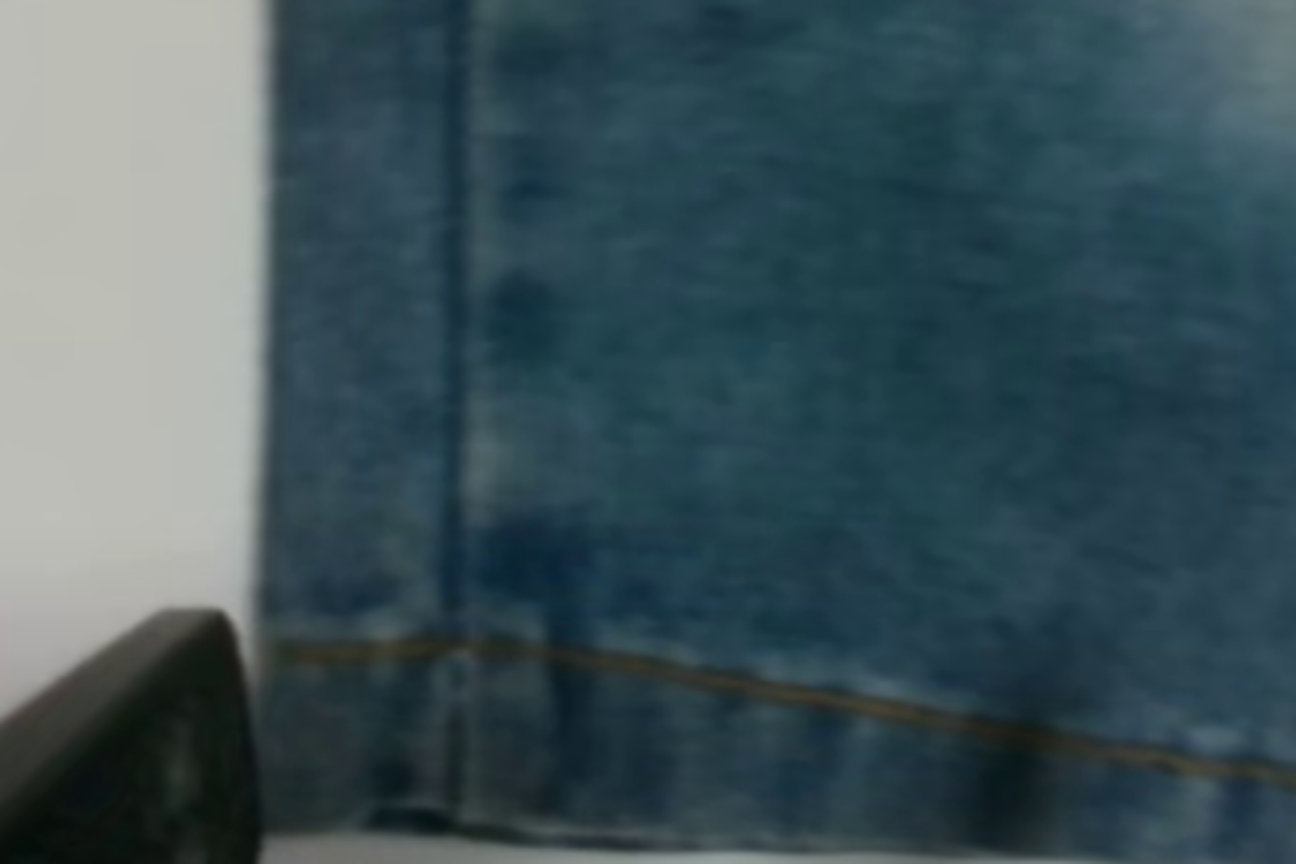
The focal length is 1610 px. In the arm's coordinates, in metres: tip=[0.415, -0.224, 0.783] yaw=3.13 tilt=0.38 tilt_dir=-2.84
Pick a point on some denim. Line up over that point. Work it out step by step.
Denim: pixel (963, 181)
Going straight down, the gripper lands at: (697, 525)
Gap right in the image ≈ 0.026 m
Gap up in the image ≈ 0.031 m
Image right, in the arm's axes = (cos(yaw), sin(yaw)) = (cos(3.13), sin(3.13)) = (-1.000, 0.012)
Image up, in the arm's axes = (-sin(yaw), cos(yaw)) = (-0.012, -1.000)
Move = gap right × image right + gap up × image up = 0.026 × (-1.000, 0.012) + 0.031 × (-0.012, -1.000) = (-0.026, -0.031) m
New position = tip + move = (0.415, -0.224) + (-0.026, -0.031) = (0.389, -0.255) m
Distance to move = √((-0.026)² + (-0.031)²) = 0.040 m
Lined up before the move (within 0.02 m)? 0.040 ≥ 0.02, so no
